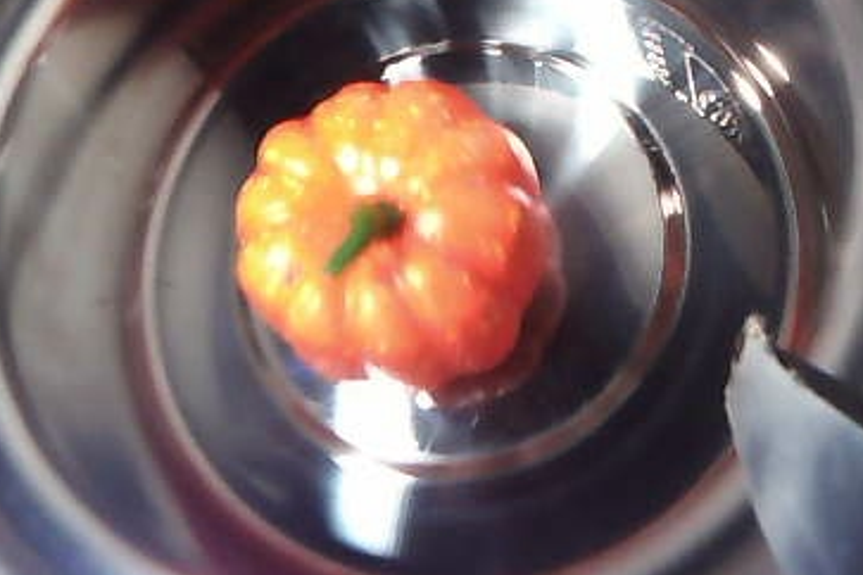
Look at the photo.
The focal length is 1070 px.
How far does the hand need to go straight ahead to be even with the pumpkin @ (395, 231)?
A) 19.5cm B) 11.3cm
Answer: B
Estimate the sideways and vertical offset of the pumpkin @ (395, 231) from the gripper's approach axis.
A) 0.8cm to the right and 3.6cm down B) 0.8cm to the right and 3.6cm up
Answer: A
